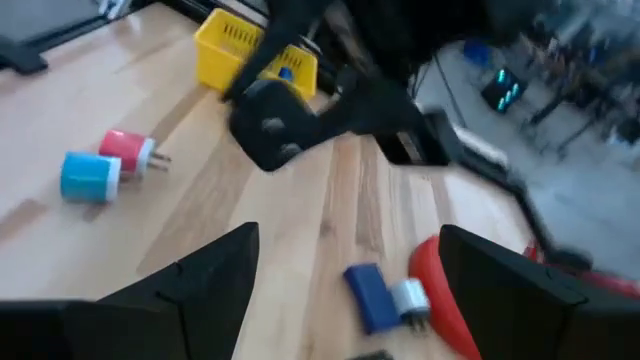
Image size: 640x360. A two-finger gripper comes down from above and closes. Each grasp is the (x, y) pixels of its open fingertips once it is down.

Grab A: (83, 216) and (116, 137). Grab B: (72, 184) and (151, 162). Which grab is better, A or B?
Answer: A

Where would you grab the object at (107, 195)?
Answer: [[83, 151], [146, 193]]

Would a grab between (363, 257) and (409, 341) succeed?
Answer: Yes

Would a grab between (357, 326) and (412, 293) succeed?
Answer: Yes

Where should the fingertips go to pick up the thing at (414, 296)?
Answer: [[357, 257], [415, 339]]

